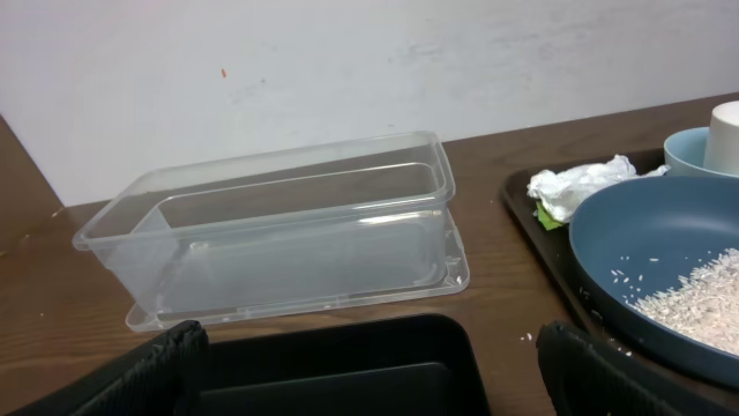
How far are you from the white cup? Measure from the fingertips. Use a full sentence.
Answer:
The gap between the jaw tips and the white cup is about 0.398 m.
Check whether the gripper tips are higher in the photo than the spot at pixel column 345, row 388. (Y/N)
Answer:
Y.
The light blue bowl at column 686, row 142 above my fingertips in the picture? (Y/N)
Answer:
Y.
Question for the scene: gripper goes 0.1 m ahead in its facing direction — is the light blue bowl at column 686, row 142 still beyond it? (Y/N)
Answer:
Y
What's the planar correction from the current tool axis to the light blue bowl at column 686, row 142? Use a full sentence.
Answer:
The sideways and vertical offset from the gripper's axis to the light blue bowl at column 686, row 142 is 0.324 m to the right and 0.035 m down.
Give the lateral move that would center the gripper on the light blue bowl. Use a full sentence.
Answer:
In the left-right direction, the light blue bowl is displaced from the claw by 0.324 m to the right.
